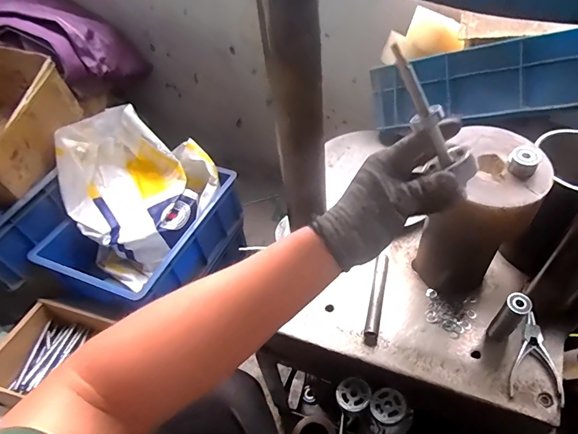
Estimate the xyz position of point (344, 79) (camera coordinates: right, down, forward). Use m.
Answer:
(0.159, -0.371, 1.156)

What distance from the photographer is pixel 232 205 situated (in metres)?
1.118

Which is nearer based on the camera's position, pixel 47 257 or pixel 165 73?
pixel 47 257

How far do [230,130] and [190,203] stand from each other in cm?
48.0

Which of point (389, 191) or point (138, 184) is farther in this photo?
point (138, 184)

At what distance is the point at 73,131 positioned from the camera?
99.4cm

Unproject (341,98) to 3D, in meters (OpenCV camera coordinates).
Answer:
(0.157, -0.332, 1.196)

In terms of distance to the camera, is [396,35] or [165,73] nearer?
[396,35]

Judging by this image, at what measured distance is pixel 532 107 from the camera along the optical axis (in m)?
0.655

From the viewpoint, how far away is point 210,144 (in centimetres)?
148.4

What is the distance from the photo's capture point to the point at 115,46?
1.190 meters

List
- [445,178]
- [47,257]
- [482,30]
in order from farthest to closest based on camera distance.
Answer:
1. [47,257]
2. [482,30]
3. [445,178]

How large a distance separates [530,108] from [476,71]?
0.113 metres

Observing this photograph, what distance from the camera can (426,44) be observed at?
0.852 metres

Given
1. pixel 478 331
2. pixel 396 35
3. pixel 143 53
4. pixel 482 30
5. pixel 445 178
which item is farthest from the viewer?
pixel 143 53

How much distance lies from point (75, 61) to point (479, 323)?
1.078 metres

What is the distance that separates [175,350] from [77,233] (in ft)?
2.532

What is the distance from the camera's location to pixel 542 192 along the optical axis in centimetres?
44.0

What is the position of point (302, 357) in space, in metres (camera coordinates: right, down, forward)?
(0.025, 0.244, 0.688)

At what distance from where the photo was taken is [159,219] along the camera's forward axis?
0.998 meters

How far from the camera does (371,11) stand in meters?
1.027

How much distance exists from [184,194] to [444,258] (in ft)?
2.254

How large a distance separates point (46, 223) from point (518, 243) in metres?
0.960
